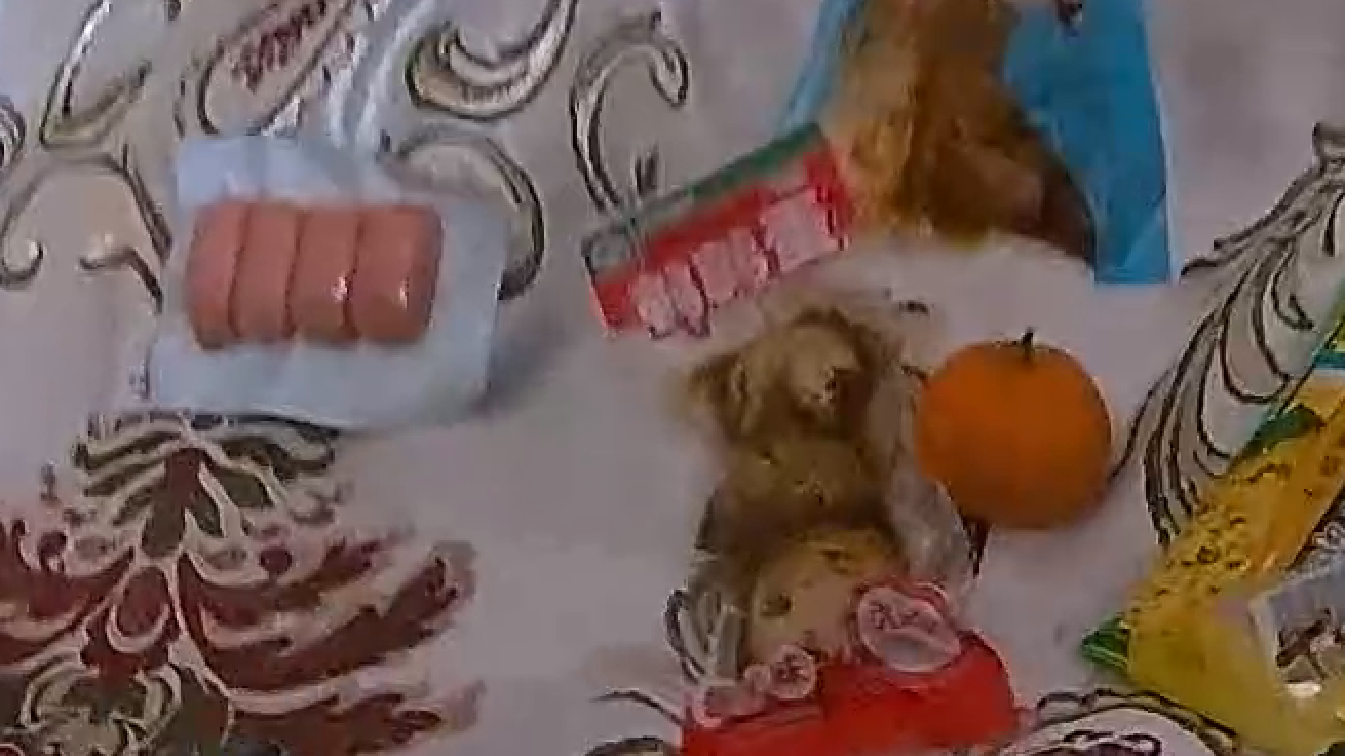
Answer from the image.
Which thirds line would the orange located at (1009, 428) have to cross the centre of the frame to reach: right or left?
left
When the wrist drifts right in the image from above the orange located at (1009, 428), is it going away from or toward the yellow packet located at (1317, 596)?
toward
